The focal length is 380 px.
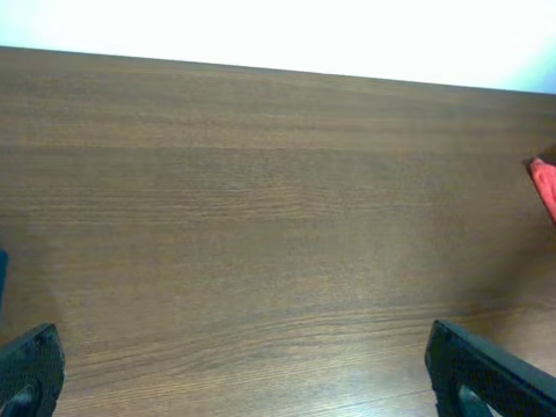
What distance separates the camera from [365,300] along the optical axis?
495 mm

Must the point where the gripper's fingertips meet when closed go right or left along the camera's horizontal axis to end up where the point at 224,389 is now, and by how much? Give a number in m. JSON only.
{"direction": "left", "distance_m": 0.049}

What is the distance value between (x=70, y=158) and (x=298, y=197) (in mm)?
292

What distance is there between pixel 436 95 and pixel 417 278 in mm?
360

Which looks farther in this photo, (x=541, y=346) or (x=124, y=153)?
(x=541, y=346)

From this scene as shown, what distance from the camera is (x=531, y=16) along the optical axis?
23.98 inches

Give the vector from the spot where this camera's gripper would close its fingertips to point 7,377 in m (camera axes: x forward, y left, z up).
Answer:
(-0.025, 0.045, 0.000)

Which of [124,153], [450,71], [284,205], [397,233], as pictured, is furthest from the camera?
[450,71]

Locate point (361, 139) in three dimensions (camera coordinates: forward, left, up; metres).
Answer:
(0.601, -0.130, 0.108)

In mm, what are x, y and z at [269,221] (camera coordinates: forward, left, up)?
(489, 12, -17)

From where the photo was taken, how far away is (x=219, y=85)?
547 millimetres

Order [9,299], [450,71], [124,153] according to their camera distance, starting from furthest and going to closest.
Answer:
1. [450,71]
2. [124,153]
3. [9,299]

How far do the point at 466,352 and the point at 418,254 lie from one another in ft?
1.639

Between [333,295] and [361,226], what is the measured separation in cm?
11.3

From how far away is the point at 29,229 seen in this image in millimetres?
384

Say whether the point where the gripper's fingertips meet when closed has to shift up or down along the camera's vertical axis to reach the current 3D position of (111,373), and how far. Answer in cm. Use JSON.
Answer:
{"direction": "down", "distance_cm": 13.2}

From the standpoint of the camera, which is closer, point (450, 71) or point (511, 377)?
point (511, 377)

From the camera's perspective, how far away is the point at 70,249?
0.392m

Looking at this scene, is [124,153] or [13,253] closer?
[13,253]

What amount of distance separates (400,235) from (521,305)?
21.6 cm

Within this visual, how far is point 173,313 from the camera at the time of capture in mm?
406

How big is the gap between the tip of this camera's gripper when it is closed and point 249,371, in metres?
0.349

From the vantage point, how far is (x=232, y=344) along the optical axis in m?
0.416

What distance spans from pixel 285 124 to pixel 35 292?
38.7 centimetres

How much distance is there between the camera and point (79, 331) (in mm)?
366

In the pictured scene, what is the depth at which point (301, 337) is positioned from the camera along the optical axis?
1.465ft

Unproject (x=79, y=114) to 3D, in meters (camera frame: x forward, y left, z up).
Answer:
(0.455, 0.251, 0.119)
